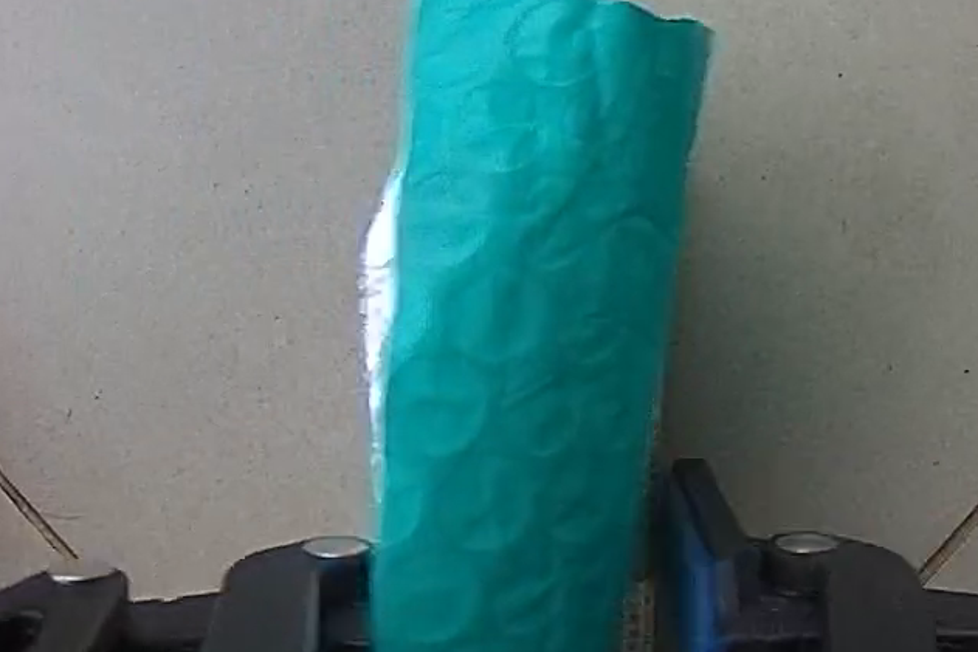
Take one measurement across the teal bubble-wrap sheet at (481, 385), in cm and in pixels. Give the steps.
Real span ≈ 2.8 cm
Endpoints: (373, 371), (659, 410)
Span in pixels = sqrt((659 - 373)^2 + (410 - 371)^2) = 289 px
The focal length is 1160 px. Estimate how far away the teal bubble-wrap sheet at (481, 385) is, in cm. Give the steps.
Depth = focal length * real span / span in pixels = 1160 * 2.8 / 289 = 11.2 cm
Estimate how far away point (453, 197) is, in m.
0.104
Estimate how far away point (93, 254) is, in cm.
17.6
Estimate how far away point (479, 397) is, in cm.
10.2
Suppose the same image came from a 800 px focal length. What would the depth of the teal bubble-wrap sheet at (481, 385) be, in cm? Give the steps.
Depth = focal length * real span / span in pixels = 800 * 2.8 / 289 = 7.8 cm
